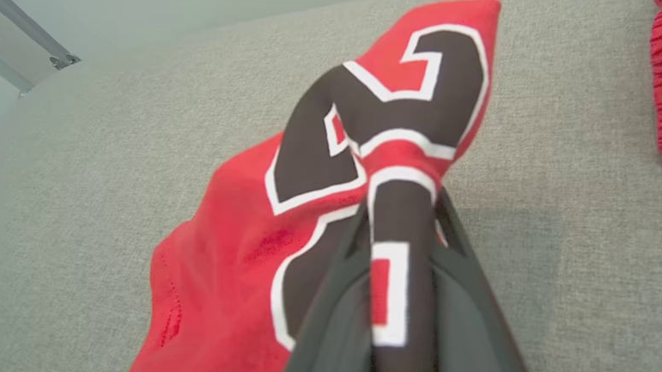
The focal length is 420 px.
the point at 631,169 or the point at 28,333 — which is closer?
the point at 631,169

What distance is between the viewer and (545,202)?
0.587 feet

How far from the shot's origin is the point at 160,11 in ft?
2.590

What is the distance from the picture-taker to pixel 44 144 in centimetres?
44.4

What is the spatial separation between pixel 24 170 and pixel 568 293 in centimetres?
46.9

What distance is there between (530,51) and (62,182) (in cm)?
37.5

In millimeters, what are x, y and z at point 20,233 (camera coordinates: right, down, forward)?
(-243, 36, 363)

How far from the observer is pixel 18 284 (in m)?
0.325

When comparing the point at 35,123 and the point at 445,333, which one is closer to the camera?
the point at 445,333

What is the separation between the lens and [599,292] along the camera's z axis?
151mm

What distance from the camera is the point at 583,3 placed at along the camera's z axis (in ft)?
0.781

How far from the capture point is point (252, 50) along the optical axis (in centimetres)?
36.8

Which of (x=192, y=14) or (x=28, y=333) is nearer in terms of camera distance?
(x=28, y=333)

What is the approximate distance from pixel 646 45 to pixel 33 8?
1.055 metres

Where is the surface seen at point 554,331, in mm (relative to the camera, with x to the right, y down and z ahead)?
(84, 55, 152)

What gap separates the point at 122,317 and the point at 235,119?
142 mm

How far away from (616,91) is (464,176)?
3.52 inches

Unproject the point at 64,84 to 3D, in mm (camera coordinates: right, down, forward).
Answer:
(-313, -121, 532)

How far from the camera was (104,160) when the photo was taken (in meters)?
0.365

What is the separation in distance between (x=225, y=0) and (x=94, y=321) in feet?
1.986

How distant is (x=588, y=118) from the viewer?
0.191m

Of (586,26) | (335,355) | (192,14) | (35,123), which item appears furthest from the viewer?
(192,14)

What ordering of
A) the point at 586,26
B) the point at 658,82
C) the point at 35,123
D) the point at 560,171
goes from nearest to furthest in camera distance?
1. the point at 658,82
2. the point at 560,171
3. the point at 586,26
4. the point at 35,123
